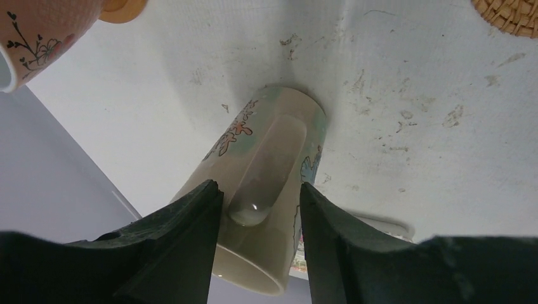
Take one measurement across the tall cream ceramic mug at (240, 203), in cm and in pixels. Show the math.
Actual span ≈ 14.8 cm
Opposite edges: (220, 276), (272, 87)
Span in pixels = √((272 - 220)² + (276 - 87)²) = 196 px
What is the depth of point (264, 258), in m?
0.141
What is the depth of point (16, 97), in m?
0.364
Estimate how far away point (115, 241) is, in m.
0.065
